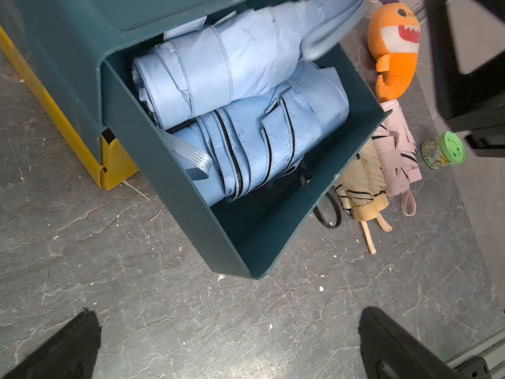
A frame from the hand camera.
Looking at the black-trimmed blue umbrella @ (261, 144) and the pulled-out teal drawer @ (261, 254), the one lying closer to the gripper's fingertips is the pulled-out teal drawer.
In this photo, the way the yellow drawer @ (111, 157) must go, left or right, to reach the black-trimmed blue umbrella @ (261, 144) is right.
With respect to the plain blue umbrella @ (219, 64), the yellow drawer @ (111, 157) is positioned to the left in the frame.
Looking at the image, the yellow drawer @ (111, 157) is positioned relative to the plain blue umbrella @ (219, 64) in this vertical direction: down.
